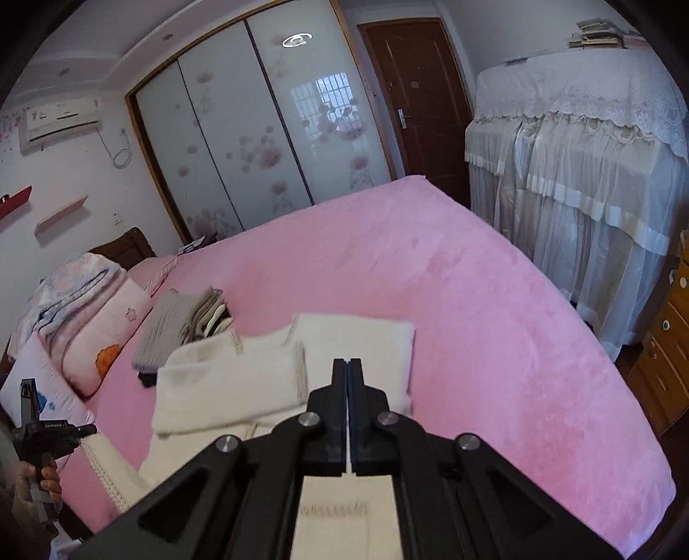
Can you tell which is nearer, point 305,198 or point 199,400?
point 199,400

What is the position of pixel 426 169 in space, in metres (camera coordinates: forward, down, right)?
(2.518, -1.376, 0.877)

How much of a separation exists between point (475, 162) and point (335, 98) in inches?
46.38

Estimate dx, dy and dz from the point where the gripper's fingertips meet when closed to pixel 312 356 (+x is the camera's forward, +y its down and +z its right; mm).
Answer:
(366, 79, -64)

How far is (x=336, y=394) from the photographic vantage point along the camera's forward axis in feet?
0.32

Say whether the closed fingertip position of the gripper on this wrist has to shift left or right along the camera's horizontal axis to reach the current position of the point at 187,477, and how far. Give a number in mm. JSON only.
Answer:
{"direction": "left", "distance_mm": 44}

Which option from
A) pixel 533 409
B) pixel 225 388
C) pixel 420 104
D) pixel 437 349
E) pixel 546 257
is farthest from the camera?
pixel 420 104

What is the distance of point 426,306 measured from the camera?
0.52 metres

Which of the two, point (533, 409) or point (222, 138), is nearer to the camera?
point (533, 409)

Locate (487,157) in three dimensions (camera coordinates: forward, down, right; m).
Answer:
(1.287, -0.864, 0.882)

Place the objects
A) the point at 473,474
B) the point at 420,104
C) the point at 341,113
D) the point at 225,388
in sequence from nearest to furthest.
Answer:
the point at 473,474 → the point at 225,388 → the point at 341,113 → the point at 420,104

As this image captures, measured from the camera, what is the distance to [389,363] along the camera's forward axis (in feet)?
1.38

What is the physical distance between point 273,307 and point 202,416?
0.37 metres

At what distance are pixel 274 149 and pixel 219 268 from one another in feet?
4.23

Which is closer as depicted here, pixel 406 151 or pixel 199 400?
pixel 199 400

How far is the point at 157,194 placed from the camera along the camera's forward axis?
1970mm

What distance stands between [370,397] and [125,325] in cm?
127.5

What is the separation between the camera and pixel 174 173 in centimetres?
195.6

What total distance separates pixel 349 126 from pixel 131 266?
2013 millimetres

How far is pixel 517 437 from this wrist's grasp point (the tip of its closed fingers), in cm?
30.0

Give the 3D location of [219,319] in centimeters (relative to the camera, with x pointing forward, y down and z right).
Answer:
(72.6, 6.8, -37.5)

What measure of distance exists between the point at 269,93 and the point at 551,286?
7.377ft

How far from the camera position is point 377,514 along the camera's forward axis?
0.774 ft

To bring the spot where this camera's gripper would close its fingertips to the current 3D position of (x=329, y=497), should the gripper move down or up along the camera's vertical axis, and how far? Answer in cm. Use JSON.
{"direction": "down", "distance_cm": 22.5}

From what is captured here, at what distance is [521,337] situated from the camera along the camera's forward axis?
0.38 meters

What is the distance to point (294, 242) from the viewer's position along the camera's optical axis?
109.4 centimetres

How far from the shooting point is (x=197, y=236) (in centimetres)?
236.3
